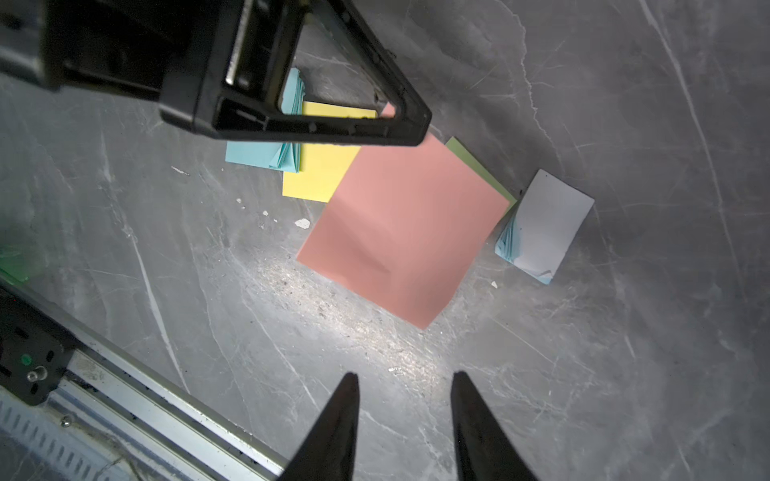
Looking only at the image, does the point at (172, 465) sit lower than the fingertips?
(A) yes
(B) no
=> A
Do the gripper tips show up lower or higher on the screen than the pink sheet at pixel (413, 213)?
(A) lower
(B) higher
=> A
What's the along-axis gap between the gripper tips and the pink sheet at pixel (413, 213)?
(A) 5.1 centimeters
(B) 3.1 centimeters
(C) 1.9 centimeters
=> A
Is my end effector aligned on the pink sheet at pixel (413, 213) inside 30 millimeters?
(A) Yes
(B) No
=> B
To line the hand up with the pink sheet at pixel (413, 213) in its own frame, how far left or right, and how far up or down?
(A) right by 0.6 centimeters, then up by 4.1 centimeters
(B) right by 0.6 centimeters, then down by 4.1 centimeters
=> A
